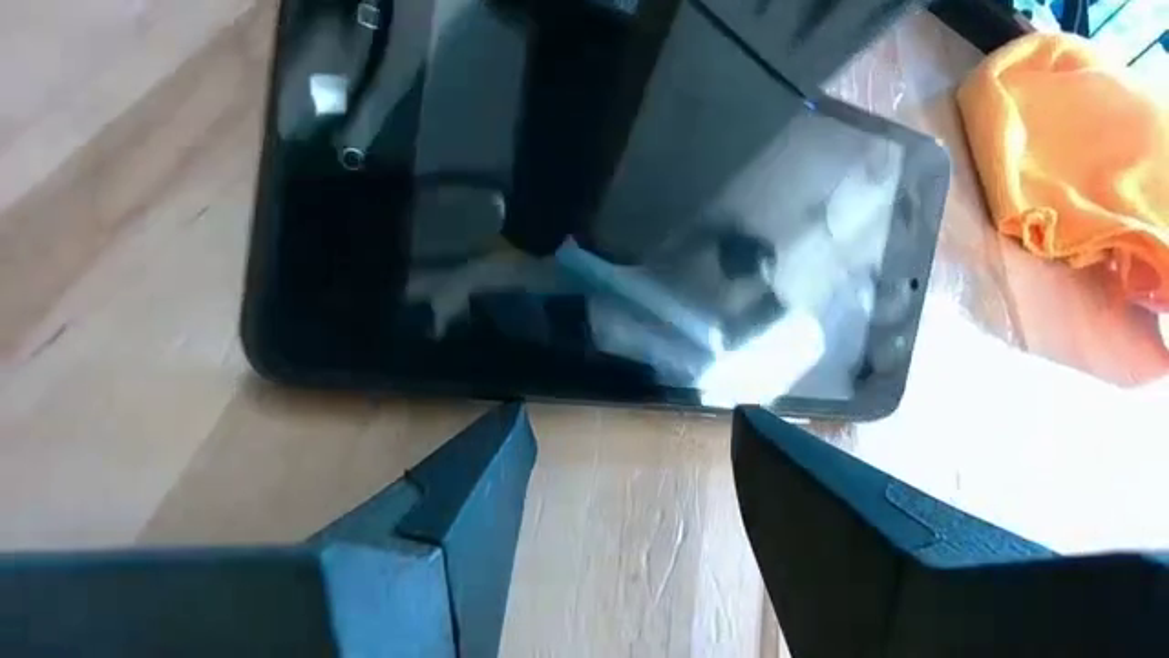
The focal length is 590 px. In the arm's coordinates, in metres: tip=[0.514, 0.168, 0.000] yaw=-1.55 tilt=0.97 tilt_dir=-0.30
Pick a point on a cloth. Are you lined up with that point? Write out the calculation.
Cloth: pixel (1080, 165)
Where the gripper would land if lowered straight down: (610, 454)
Gap right in the picture ≈ 0.240 m
Gap up in the picture ≈ 0.168 m
Picture right, in the arm's axes = (cos(yaw), sin(yaw)) = (cos(-1.55), sin(-1.55)) = (0.021, -1.000)
Picture up, in the arm's axes = (-sin(yaw), cos(yaw)) = (1.000, 0.021)
Move = gap right * picture right + gap up * picture up = 0.240 * (0.021, -1.000) + 0.168 * (1.000, 0.021) = (0.173, -0.236) m
Target = tip + move = (0.514, 0.168) + (0.173, -0.236) = (0.687, -0.068) m
Length of the move = sqrt(0.173^2 + (-0.236)^2) = 0.293 m
Lined up (within 0.02 m)? 0.293 >= 0.02, so no
